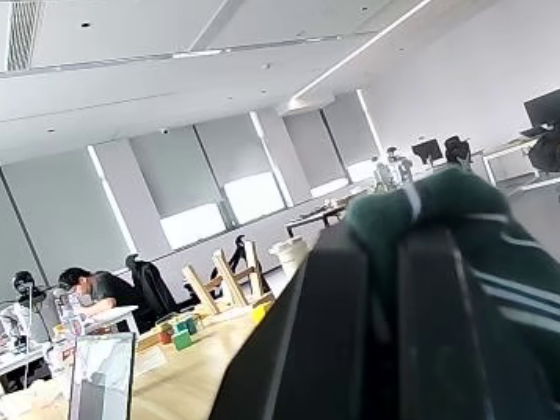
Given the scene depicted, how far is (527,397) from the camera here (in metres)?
0.056

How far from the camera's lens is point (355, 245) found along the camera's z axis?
0.082 metres

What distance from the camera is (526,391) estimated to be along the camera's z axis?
5.6 cm

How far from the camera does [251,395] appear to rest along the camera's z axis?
0.212 feet

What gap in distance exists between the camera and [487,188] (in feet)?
0.315

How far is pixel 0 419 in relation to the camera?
1.411 metres
